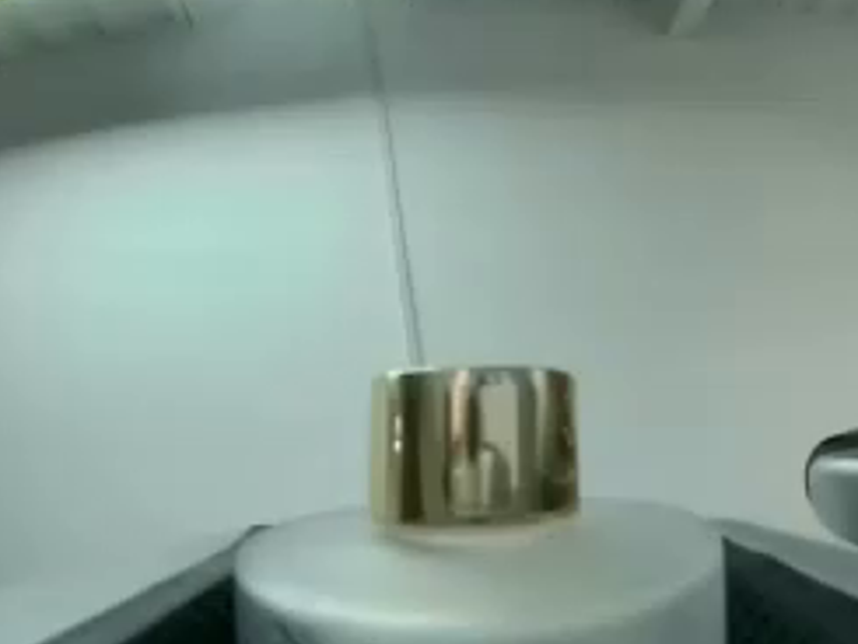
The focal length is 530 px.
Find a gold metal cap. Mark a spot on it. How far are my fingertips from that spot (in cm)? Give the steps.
Where the fingertips would meet: at (520, 524), depth ≈ 11.0 cm
Gold metal cap: at (478, 446), depth ≈ 9.0 cm
Ahead = object depth - fingertip depth = 9.0 - 11.0 = -2.0 cm
Right of the fingertips ≈ -0.9 cm
Down from the fingertips ≈ -2.4 cm
Straight-line distance = sqrt(ahead^2 + right^2 + down^2) = sqrt((-2.0)^2 + (-0.9)^2 + (-2.4)^2) = 3.3 cm
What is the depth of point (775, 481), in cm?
112.7
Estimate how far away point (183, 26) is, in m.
1.46
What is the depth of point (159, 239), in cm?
118.3
